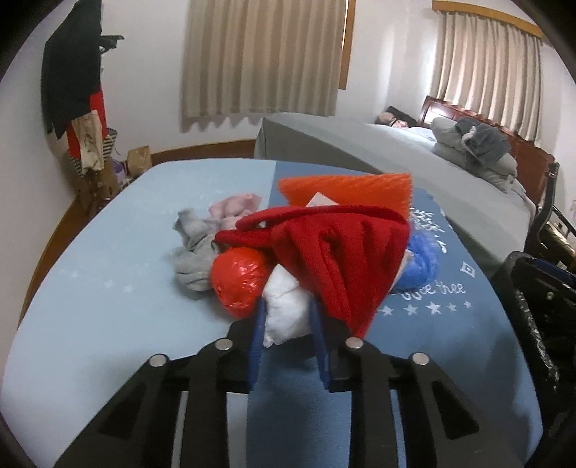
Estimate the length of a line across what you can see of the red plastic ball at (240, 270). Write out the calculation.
Actual span ≈ 4.2 cm
Edge pixels: (224, 308), (250, 248)
Span in the image = √((250 - 224)² + (308 - 248)²) = 65 px
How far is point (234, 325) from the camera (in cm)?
9.1
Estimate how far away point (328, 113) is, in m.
2.01
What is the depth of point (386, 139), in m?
1.13
